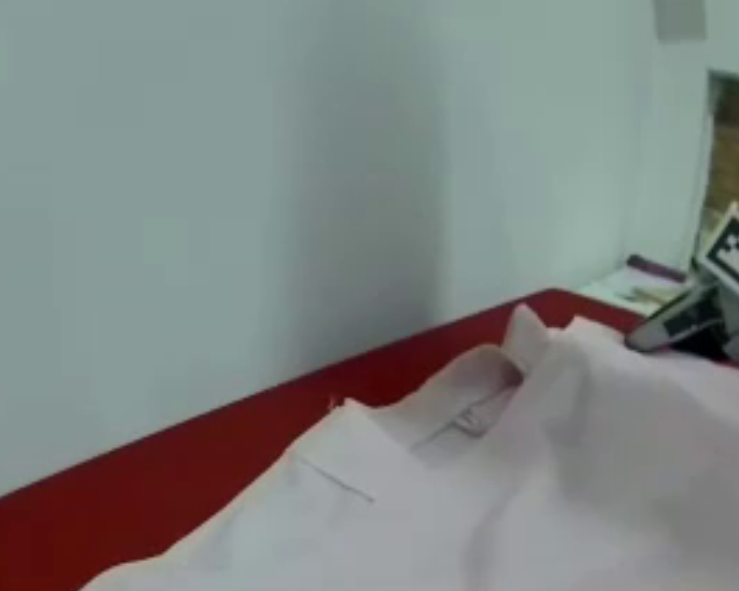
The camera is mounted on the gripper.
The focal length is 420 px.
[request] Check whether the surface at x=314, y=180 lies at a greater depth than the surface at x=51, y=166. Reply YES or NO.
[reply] YES
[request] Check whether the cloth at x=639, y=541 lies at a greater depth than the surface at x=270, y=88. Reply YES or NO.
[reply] NO
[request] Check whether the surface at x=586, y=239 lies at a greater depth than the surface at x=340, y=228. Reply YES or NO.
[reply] YES
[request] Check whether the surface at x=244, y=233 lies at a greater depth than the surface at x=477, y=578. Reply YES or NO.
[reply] YES
